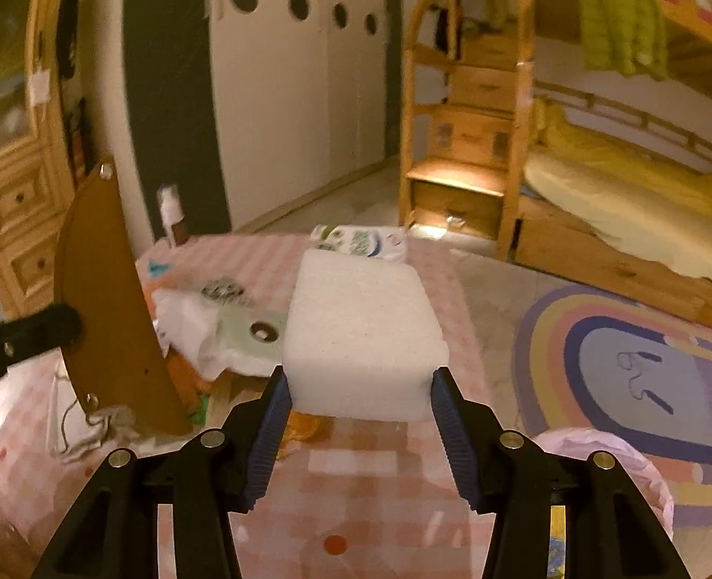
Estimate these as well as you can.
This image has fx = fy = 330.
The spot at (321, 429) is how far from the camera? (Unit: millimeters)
205 mm
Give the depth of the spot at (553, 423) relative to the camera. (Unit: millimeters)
617 mm
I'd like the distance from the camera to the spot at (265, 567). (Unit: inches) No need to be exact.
5 in
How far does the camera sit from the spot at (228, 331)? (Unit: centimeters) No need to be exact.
23 cm
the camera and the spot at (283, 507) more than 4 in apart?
yes
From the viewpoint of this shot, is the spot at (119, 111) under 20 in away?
no
